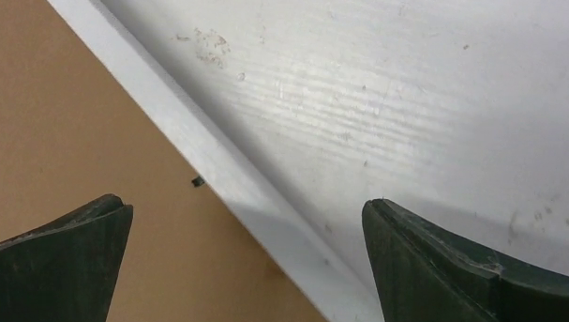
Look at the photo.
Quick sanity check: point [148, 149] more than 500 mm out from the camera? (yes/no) No
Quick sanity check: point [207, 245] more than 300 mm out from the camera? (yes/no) No
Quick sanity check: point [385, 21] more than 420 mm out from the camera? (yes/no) No
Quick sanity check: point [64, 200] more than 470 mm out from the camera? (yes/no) No
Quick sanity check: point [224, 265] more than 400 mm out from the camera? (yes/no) No
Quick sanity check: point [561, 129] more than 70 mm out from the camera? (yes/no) Yes
